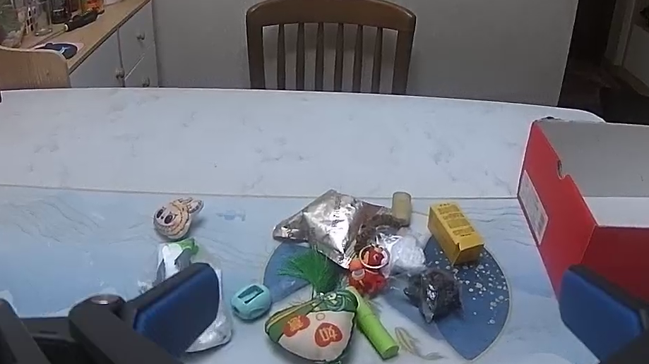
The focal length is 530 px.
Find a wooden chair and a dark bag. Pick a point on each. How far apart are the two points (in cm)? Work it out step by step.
Wooden chair: pixel (331, 11), depth ≈ 135.1 cm
Dark bag: pixel (434, 293), depth ≈ 46.0 cm
Difference in the image plane ≈ 53.0 cm
Depth difference = 135.1 - 46.0 = 89.1 cm
Distance = √(difference in the image plane² + depth difference²) = √(53.0² + 89.1²) = 103.7 cm
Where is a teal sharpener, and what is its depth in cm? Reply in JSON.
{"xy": [250, 302], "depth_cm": 44.2}
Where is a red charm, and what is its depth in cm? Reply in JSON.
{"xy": [371, 265], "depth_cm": 49.0}
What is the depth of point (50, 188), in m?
0.58
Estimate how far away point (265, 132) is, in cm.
74.7
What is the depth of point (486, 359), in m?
0.43
